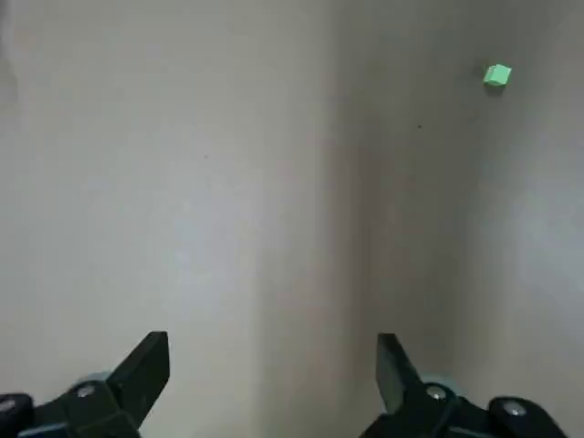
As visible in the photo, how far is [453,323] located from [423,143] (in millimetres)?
289

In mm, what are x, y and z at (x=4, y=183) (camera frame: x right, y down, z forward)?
(-420, -58, 509)

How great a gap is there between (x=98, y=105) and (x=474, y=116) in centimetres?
52.0

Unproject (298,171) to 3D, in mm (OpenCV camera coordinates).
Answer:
(8, -75, 505)

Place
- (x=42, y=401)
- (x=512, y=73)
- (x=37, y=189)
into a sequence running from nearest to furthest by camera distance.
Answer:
(x=512, y=73) → (x=37, y=189) → (x=42, y=401)

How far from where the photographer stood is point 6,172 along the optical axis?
0.505 meters

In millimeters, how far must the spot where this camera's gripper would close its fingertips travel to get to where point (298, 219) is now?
371

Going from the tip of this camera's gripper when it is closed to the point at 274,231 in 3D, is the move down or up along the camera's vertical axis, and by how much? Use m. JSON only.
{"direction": "up", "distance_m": 0.040}

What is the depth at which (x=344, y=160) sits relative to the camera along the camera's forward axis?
1.646 feet

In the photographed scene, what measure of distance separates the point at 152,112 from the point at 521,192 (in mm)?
538

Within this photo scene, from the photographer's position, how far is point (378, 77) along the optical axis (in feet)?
1.560

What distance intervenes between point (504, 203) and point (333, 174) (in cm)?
25.6

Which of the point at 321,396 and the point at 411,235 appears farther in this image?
the point at 321,396

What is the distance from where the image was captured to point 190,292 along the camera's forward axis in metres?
0.549

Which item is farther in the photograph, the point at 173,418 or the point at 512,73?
the point at 173,418

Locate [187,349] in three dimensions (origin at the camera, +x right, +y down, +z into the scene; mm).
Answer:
(-172, 203, 573)

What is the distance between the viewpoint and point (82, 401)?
9.3 centimetres

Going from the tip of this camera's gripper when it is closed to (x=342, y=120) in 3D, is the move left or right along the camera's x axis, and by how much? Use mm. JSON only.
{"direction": "right", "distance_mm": 76}

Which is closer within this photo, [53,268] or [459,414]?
[459,414]

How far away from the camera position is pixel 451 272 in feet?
1.779

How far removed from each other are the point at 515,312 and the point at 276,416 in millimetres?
430

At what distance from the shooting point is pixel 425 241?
1.741 feet

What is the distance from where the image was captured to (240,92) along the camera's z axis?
0.481m

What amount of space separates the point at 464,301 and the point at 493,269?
0.217 ft

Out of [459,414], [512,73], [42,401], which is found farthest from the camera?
[42,401]

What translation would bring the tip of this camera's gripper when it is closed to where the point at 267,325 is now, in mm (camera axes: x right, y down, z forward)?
(-33, 110, 407)

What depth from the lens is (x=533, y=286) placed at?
548 millimetres
